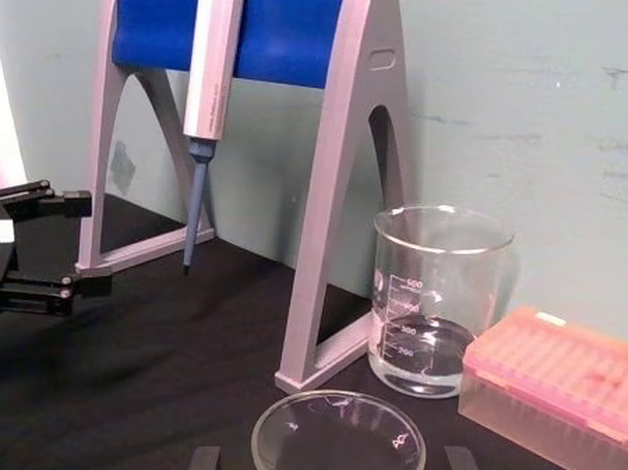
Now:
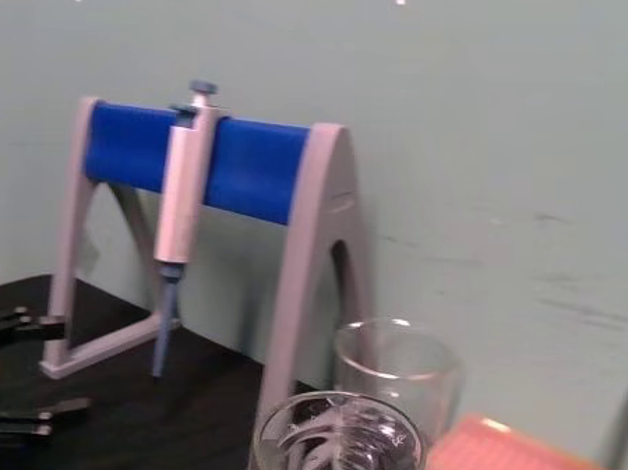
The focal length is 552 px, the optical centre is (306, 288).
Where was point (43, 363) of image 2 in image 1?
[77, 264]
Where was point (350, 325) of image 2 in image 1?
[392, 211]
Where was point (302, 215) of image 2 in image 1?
[339, 73]
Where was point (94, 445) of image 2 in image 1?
[125, 337]
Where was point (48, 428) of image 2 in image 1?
[69, 292]
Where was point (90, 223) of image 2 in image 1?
[125, 135]
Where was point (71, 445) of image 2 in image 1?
[103, 337]
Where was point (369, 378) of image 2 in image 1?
[411, 255]
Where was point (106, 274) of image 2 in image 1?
[142, 188]
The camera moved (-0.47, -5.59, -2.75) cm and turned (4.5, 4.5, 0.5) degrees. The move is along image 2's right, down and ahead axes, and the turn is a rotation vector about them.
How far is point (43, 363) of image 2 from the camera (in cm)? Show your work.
Match in image 1: (77, 264)
Lens distortion: small
With the camera's turn undone = (77, 264) rotated by (-4.5, -4.5, -0.5) degrees = (24, 310)
Parallax in y = 310 - 363 = -53 px
Pixels from centre = 310 - 288 = 22 px
Depth = (focal length * move down - pixels from centre * move ahead) / parallax = (552 * (-5.59) - 22 * (-2.75)) / (-53) = (-3085.68 - (-60.5)) / (-53) = -3025.18 / (-53) = 57.1 cm
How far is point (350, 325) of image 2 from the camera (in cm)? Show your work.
Match in image 1: (392, 211)
Lens distortion: small
With the camera's turn undone = (392, 211) rotated by (-4.5, -4.5, -0.5) degrees = (347, 255)
Parallax in y = 255 - 325 = -70 px
Pixels from centre = 255 - 288 = -33 px
Depth = (focal length * move down - pixels from centre * move ahead) / parallax = (552 * (-5.59) - (-33) * (-2.75)) / (-70) = (-3085.68 - 90.75) / (-70) = -3176.43 / (-70) = 45.4 cm
